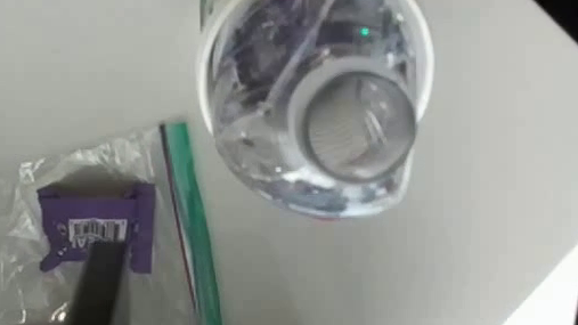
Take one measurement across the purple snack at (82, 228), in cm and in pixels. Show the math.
Actual size ≈ 5.7 cm
Opposite edges: (43, 228), (152, 228)
Size in pixels = 152 - 43 = 109 px
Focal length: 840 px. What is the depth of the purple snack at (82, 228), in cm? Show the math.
Depth = focal length × actual size / size in pixels = 840 × 5.7 / 109 = 43.9 cm
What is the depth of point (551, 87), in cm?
45.5
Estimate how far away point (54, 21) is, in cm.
40.9
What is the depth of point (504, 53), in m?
0.443
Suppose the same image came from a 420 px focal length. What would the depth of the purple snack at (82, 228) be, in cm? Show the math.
Depth = focal length × actual size / size in pixels = 420 × 5.7 / 109 = 22.0 cm
